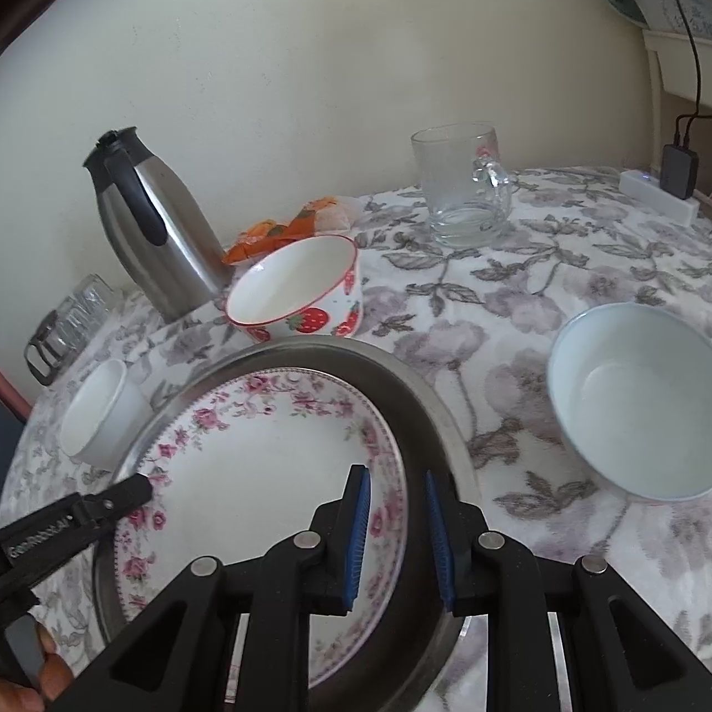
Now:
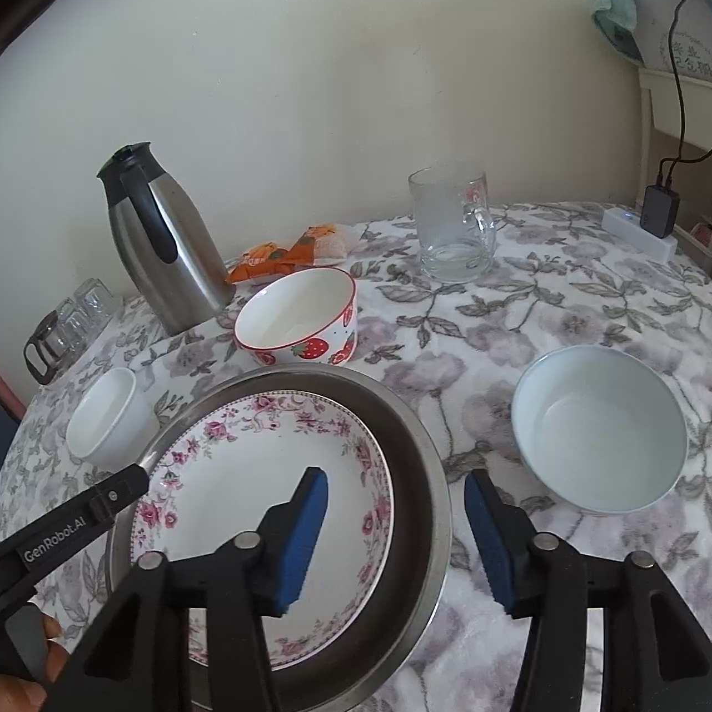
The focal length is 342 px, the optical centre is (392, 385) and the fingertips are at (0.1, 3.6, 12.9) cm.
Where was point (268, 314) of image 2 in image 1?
[263, 289]
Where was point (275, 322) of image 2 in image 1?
[271, 297]
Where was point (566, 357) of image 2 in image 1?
[602, 316]
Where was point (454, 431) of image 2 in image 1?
[477, 407]
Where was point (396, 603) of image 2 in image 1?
[413, 625]
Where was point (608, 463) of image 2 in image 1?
[657, 439]
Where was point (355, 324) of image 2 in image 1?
[360, 294]
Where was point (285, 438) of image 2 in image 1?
[281, 424]
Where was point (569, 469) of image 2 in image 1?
[616, 448]
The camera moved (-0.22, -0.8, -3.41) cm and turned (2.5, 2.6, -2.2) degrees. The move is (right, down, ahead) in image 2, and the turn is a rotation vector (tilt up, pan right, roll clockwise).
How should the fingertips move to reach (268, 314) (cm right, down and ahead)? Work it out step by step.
Same point in image 1: (263, 289)
Lens distortion: small
With the camera's turn undone = (263, 289) rotated by (-2.5, -2.6, 2.2) degrees = (250, 298)
Disparity in x = 250 - 268 = -18 px
Pixels from centre = 250 - 392 = -142 px
Depth = (focal length * move right - pixels from centre * move ahead) / disparity = (342 * (-0.22) - (-142) * (-3.41)) / (-18) = (-75.24 - 484.22) / (-18) = -559.46 / (-18) = 31.1 cm
Right of the camera: about -12.1 cm
Down from the camera: about -6.9 cm
Offset = (right, down, depth) - fingertips = (-12.1, -6.9, 31.1) - (0.1, 3.6, 12.9) = (-12.2, -10.5, 18.2) cm
Would closing now pinch that exact spot? no
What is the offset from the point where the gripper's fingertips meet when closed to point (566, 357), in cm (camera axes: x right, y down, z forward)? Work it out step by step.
Same point in image 1: (602, 316)
Lens distortion: too large to triangulate
Estimated depth: about 20.2 cm
Right of the camera: about 11.3 cm
Down from the camera: about -1.8 cm
Offset = (right, down, depth) - fingertips = (11.3, -1.8, 20.2) - (0.1, 3.6, 12.9) = (11.2, -5.4, 7.3) cm
Would closing now pinch that exact spot? no
